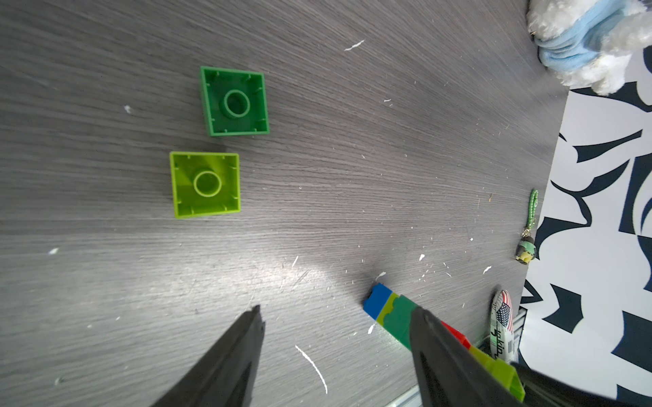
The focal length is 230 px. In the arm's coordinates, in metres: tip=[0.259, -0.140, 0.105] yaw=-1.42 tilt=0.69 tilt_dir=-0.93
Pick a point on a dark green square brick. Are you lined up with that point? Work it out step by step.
Dark green square brick: pixel (234, 102)
Where the gripper would land if lowered straight down: (260, 252)
Offset right in the picture ≈ -0.015 m
Offset up in the picture ≈ 0.094 m
Picture right, in the arm's axes = (cos(yaw), sin(yaw)) = (cos(-1.42), sin(-1.42)) = (0.150, -0.989)
Picture up, in the arm's axes = (-sin(yaw), cos(yaw)) = (0.989, 0.150)
Move = offset right * picture right + offset up * picture up = -0.015 * (0.150, -0.989) + 0.094 * (0.989, 0.150) = (0.091, 0.029) m
New position = tip + move = (0.259, -0.140) + (0.091, 0.029) = (0.350, -0.111) m
Distance to move = sqrt(0.091^2 + 0.029^2) = 0.096 m
Lined up (within 0.02 m)? 0.096 >= 0.02, so no
